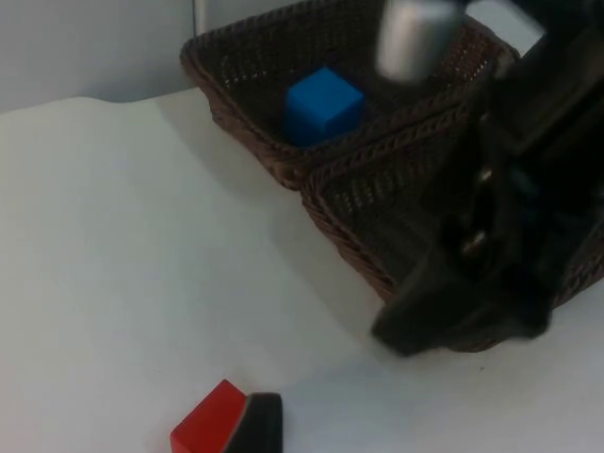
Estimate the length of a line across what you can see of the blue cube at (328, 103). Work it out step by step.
True span ~ 6.9 cm
Edges: (285, 119), (358, 92)
Span in pixels = sqrt((358 - 285)**2 + (119 - 92)**2) = 78 px
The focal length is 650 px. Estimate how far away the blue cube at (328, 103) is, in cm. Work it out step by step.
Distance from the camera = focal length * true span / span in pixels = 650 * 6.9 / 78 = 57.5 cm
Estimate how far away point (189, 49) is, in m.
0.60
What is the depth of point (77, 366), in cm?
47.5
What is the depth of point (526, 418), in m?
0.47
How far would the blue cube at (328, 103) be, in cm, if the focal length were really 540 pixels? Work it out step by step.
Distance from the camera = focal length * true span / span in pixels = 540 * 6.9 / 78 = 47.8 cm
